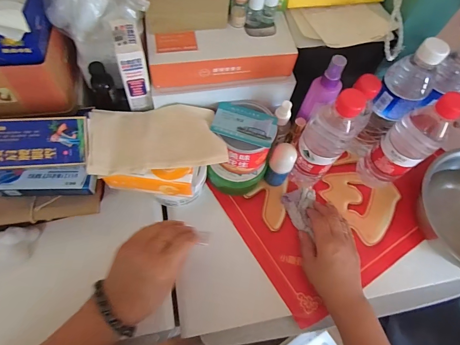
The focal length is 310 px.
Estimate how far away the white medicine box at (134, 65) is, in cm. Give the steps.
Edges: (123, 19), (141, 111)
Physical size ≈ 12.0 cm
Size in the image = √((141 - 123)² + (111 - 19)²) = 94 px
Distance from the camera = focal length · physical size / size in the image = 310 · 12.0 / 94 = 39.6 cm
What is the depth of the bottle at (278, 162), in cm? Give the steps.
Edges: (289, 143), (271, 186)
Physical size ≈ 7.3 cm
Size in the image = √((289 - 271)² + (186 - 143)²) = 47 px
Distance from the camera = focal length · physical size / size in the image = 310 · 7.3 / 47 = 48.1 cm
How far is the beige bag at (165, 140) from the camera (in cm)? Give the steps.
Edges: (87, 153), (225, 143)
Physical size ≈ 18.2 cm
Size in the image = √((225 - 87)² + (153 - 143)²) = 138 px
Distance from the camera = focal length · physical size / size in the image = 310 · 18.2 / 138 = 40.9 cm
